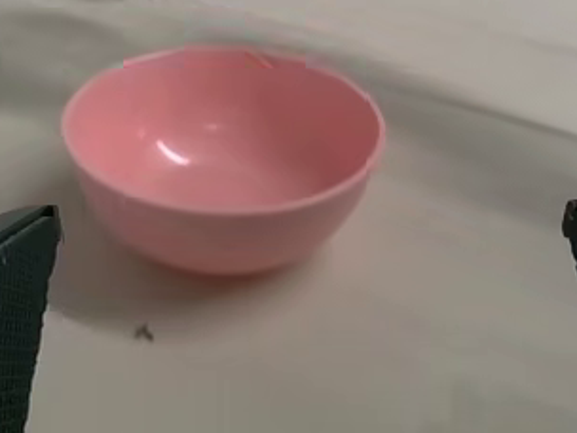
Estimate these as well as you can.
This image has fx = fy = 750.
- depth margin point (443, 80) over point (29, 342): 387mm
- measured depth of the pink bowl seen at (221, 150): 364mm
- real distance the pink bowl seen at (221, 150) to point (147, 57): 58mm
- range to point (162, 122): 358mm
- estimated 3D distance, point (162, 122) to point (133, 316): 111mm
